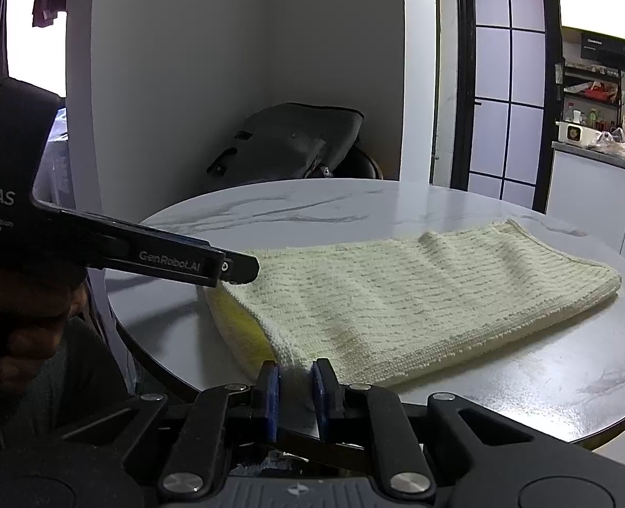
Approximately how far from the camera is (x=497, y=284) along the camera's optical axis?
0.259 metres

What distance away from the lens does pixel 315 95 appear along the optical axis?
111.7cm

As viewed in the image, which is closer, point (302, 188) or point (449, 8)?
point (302, 188)

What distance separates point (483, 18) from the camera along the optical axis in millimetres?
2135

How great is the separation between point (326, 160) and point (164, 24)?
0.582 meters

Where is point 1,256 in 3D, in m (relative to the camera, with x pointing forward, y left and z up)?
(0.140, 0.148, 0.001)

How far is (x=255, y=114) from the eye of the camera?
1.081 meters

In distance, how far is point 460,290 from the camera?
0.249 metres

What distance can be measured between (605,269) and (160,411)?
0.347 meters

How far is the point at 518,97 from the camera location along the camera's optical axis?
86.33 inches

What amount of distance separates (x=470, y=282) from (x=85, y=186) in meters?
0.991

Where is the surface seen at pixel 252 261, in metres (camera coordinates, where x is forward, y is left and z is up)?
(0.231, 0.036, -0.004)

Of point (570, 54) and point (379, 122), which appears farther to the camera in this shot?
point (570, 54)

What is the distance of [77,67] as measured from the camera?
0.778 meters

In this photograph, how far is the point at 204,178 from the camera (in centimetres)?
101.1

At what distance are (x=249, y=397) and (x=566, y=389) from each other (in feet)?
0.556

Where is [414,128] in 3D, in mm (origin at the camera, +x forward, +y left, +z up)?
(1054, -296, 366)

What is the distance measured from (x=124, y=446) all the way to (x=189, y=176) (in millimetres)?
1081

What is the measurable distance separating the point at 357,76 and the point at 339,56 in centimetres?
8.6

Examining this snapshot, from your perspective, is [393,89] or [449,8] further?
[449,8]

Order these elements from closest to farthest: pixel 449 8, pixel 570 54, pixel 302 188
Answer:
pixel 302 188
pixel 570 54
pixel 449 8

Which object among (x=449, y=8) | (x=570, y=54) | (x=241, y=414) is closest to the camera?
(x=241, y=414)

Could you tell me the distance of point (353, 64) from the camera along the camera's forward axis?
3.324 feet
